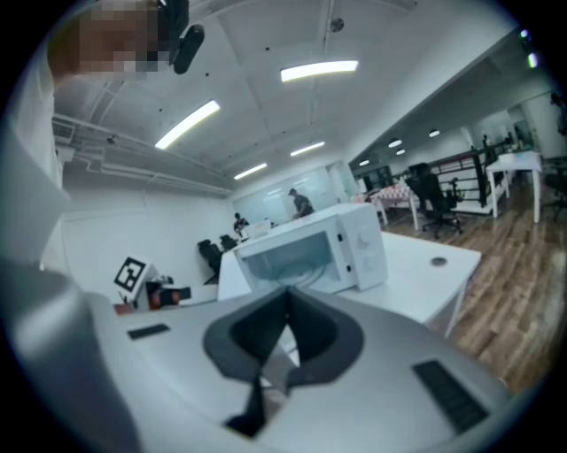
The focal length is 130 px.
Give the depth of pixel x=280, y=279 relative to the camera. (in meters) 0.56
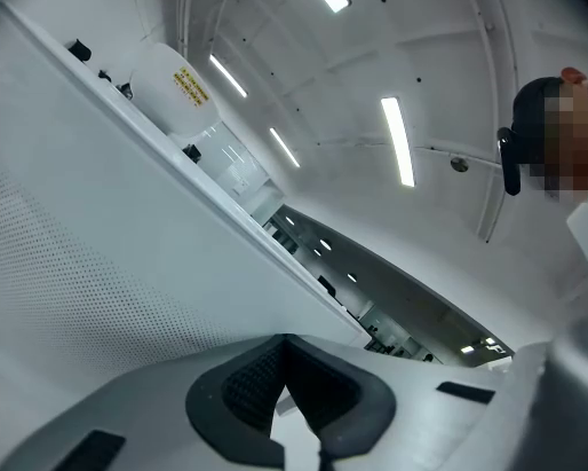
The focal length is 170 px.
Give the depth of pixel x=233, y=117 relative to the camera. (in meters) 4.13
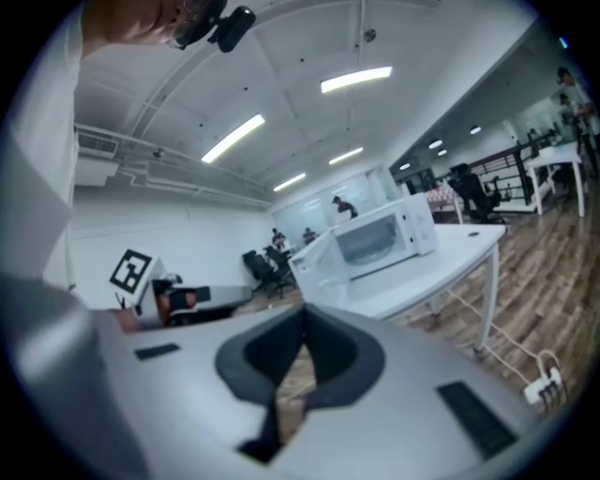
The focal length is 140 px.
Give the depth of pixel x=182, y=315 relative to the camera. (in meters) 0.13
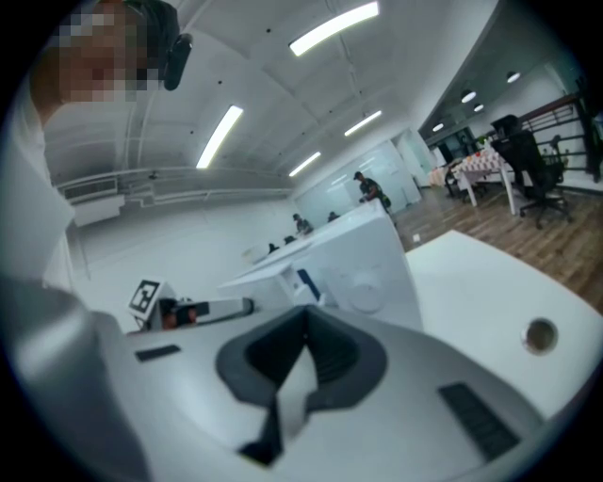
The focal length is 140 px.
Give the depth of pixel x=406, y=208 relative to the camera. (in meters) 4.07
